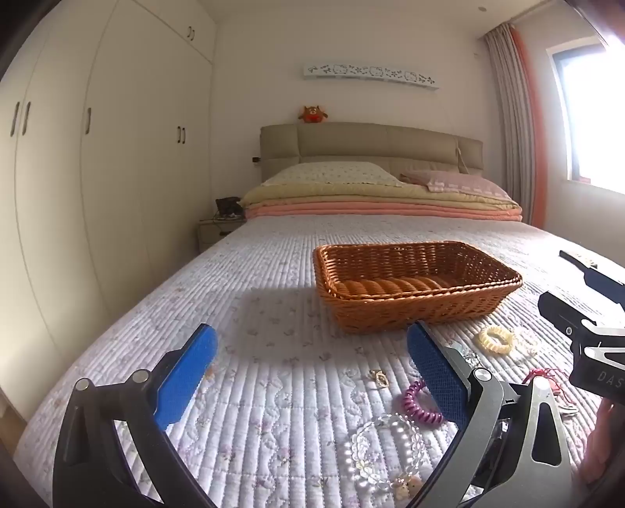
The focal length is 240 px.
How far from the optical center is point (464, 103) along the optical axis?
5.078 feet

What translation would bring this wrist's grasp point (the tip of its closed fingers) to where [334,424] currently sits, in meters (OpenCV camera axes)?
(0.018, 0.095, 0.025)

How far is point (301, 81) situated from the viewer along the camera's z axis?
159.9 centimetres

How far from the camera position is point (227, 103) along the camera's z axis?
1.670 metres

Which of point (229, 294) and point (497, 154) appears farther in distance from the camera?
point (497, 154)

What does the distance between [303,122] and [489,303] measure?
1871 millimetres

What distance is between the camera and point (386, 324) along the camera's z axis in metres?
0.258

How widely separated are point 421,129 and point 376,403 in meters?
2.035

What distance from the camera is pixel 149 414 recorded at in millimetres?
47

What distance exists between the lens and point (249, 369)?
0.214 meters

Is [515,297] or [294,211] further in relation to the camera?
[294,211]

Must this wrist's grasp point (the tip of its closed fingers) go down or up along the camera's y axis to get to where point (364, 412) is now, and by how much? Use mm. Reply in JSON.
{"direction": "down", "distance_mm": 91}

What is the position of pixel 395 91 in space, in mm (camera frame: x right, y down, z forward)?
(698, -1415, 1586)

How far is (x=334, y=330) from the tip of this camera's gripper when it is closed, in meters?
0.160

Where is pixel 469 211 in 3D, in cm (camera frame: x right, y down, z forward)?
(90.9, -27.3, 116.3)

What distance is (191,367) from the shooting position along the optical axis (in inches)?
3.17

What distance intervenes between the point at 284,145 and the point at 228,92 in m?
0.796

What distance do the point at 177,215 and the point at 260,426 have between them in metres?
1.596

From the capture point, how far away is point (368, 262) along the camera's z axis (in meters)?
0.391

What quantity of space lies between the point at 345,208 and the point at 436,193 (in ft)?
1.731

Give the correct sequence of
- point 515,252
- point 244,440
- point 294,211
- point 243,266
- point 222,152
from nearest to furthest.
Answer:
point 244,440, point 243,266, point 515,252, point 294,211, point 222,152

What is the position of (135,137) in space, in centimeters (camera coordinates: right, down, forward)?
(-94.8, -65.0, 90.4)

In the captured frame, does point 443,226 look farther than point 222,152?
No

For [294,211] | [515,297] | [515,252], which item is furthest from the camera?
[294,211]

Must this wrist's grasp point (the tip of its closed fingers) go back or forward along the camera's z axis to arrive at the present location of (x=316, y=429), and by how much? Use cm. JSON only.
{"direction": "forward", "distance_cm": 2.0}

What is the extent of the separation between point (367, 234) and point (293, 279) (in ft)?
1.338

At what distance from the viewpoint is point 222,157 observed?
183.0 centimetres
